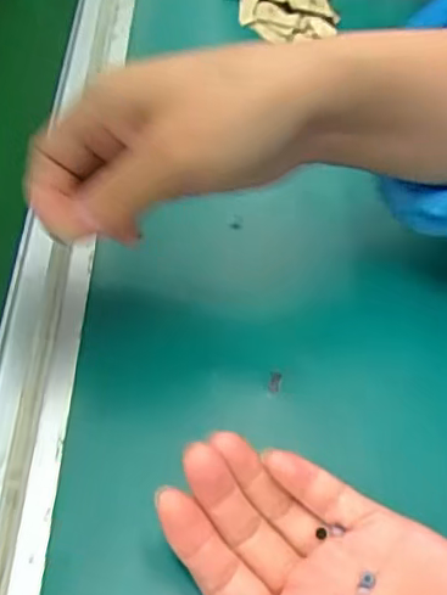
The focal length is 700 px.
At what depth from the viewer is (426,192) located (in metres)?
0.344

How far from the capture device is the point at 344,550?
266 mm

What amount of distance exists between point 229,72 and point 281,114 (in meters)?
0.026

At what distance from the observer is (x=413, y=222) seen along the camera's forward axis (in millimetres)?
359

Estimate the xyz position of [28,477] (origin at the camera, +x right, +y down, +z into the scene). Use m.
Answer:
(-0.085, 0.079, 0.305)

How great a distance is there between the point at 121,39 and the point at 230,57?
0.230m

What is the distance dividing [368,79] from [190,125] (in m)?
0.078

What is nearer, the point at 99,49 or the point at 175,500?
the point at 175,500

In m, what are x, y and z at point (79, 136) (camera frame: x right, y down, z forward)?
(-0.060, -0.067, 0.294)

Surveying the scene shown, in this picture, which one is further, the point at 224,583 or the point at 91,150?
the point at 91,150

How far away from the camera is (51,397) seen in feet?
1.079

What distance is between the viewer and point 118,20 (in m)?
0.486

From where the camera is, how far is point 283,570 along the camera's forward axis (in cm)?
26.9

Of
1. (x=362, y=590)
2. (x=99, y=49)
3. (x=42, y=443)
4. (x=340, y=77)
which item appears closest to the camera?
(x=362, y=590)

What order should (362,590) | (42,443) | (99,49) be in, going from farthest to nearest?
(99,49), (42,443), (362,590)

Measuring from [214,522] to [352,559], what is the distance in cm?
5.4

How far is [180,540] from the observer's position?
261mm

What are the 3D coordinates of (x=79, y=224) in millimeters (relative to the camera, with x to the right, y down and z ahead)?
(-59, -30, 290)

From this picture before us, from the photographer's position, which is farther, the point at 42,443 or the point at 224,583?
the point at 42,443

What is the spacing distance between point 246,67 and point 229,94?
1.3 centimetres

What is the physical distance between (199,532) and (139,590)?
5.4 centimetres

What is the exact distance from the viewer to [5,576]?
28.0 cm

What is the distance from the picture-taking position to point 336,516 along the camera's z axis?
27.3cm
